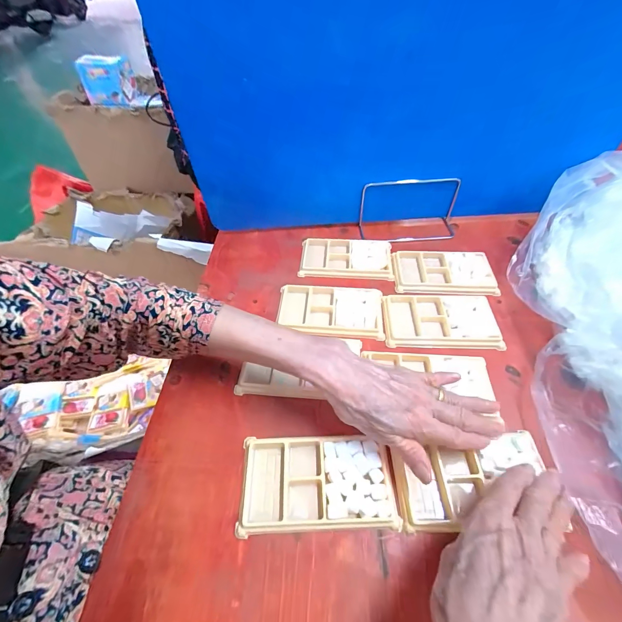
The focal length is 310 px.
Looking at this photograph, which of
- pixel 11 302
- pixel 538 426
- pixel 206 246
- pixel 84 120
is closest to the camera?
pixel 11 302

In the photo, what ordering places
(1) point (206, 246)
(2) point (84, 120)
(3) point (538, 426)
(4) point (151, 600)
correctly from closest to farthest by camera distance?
(4) point (151, 600) < (3) point (538, 426) < (1) point (206, 246) < (2) point (84, 120)

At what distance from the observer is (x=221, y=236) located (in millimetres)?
535

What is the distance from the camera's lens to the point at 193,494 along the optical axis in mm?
285

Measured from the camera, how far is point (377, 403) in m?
0.26

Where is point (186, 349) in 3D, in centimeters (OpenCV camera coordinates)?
(-12.2, 3.8, 30.8)

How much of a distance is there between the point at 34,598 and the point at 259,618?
0.521 ft

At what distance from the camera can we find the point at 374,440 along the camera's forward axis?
29.9 centimetres

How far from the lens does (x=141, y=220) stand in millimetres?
1090

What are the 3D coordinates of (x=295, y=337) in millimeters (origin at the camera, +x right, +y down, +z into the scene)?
(-14, 24, 285)

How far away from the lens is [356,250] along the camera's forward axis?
18.97 inches

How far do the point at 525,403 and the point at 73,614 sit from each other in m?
0.43

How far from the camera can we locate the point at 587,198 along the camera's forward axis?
0.41 meters

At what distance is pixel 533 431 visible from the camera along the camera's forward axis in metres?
0.30

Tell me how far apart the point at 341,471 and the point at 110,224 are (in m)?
1.13

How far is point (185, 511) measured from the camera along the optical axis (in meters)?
0.28

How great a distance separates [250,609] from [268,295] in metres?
0.33

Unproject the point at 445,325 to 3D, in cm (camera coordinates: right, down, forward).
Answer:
(16.7, 1.8, 38.9)

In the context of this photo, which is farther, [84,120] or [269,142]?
[84,120]

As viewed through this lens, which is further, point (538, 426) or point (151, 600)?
point (538, 426)

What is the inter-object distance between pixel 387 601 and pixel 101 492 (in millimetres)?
273

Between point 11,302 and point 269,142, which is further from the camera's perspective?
point 269,142

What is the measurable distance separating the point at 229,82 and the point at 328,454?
38.5 centimetres
